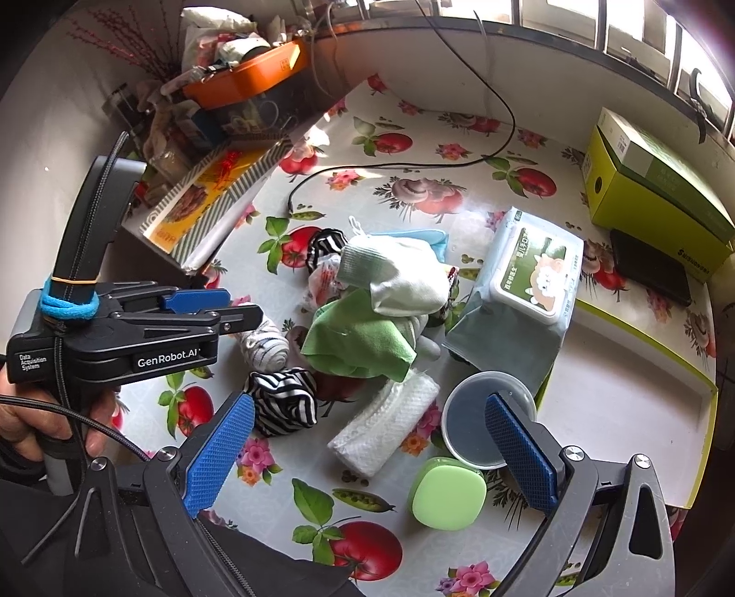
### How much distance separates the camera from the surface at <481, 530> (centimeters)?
17.9 cm.

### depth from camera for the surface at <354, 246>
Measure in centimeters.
About 20.7 cm.

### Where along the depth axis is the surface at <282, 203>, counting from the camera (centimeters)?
40.2 cm.

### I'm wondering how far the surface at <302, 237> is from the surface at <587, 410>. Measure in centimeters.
Best guess: 39.4 cm.

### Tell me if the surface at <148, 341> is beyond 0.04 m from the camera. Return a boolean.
true

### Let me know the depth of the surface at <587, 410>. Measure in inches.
I'd say 7.9 in.

